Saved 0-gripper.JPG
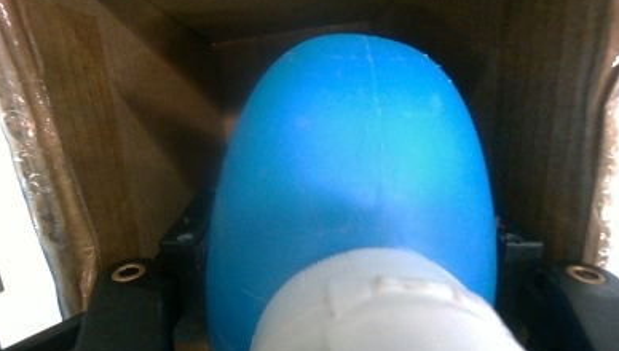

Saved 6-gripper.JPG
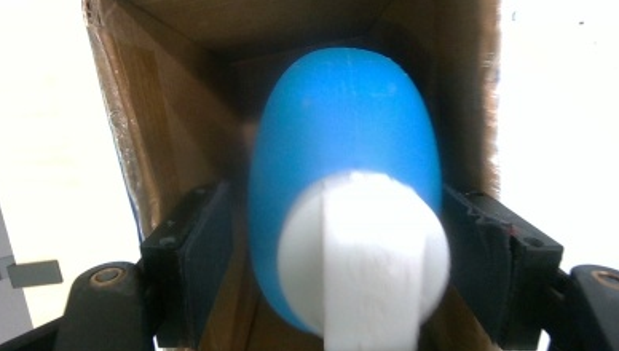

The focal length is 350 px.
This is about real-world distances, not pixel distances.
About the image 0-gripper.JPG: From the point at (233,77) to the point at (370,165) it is 15.6 centimetres.
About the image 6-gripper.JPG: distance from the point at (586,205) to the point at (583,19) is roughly 13.3 centimetres
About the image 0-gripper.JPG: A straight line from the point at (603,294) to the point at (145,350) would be 7.9 centimetres long.
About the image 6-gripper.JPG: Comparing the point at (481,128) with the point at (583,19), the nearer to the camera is the point at (481,128).
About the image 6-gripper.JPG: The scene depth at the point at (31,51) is 24.6 centimetres.
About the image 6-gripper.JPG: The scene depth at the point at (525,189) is 26.4 centimetres.
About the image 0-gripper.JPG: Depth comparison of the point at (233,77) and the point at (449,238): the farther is the point at (233,77).
